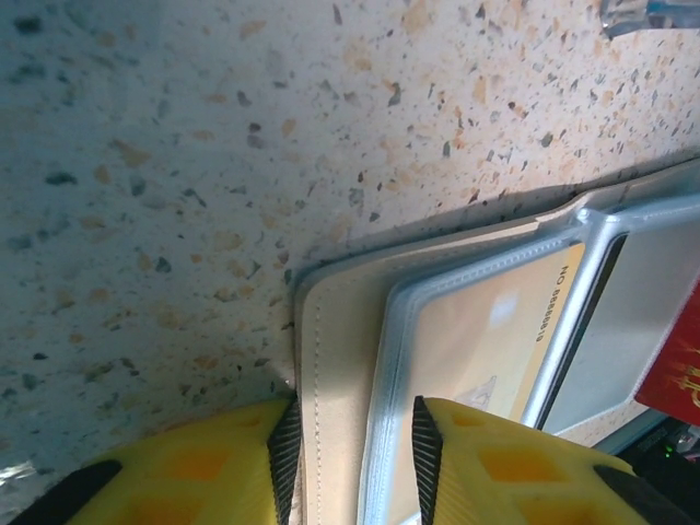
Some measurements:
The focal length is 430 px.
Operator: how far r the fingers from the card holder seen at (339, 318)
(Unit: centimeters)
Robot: Approximately 2.6cm.
